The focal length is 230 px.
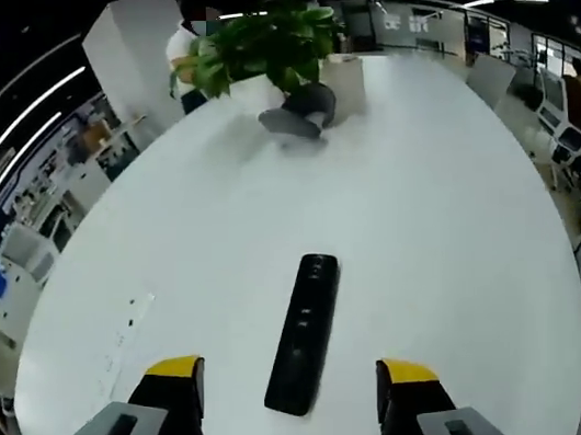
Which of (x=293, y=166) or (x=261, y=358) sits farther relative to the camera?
(x=293, y=166)

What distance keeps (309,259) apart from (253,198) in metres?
0.15

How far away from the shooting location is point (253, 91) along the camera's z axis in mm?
470

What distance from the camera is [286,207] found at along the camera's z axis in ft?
1.00

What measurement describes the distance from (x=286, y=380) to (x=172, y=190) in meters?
0.42

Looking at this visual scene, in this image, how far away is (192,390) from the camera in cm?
6.4

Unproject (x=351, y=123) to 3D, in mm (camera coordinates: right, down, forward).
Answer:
(122, -194, 434)

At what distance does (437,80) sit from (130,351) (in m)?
1.06

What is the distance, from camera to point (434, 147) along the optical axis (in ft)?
1.07

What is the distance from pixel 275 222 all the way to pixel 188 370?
8.89 inches

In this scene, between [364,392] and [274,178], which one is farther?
[274,178]

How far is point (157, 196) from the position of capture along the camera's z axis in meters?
0.44

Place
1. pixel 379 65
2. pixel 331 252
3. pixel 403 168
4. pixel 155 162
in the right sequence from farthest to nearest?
1. pixel 379 65
2. pixel 155 162
3. pixel 403 168
4. pixel 331 252

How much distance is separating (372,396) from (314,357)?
60 millimetres

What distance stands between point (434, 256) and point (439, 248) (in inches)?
0.52

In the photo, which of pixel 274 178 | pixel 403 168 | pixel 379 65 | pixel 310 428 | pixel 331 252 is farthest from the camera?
pixel 379 65

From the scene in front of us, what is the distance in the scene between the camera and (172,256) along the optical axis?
0.982 ft

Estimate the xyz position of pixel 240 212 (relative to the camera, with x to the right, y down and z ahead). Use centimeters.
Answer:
(-7.0, -0.8, 32.3)

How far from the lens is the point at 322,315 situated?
0.615 ft

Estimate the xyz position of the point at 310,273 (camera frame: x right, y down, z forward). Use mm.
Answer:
(19, 53, 215)

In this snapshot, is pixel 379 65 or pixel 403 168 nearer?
pixel 403 168

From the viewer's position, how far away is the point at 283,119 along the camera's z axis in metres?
0.35

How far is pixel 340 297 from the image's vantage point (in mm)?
204
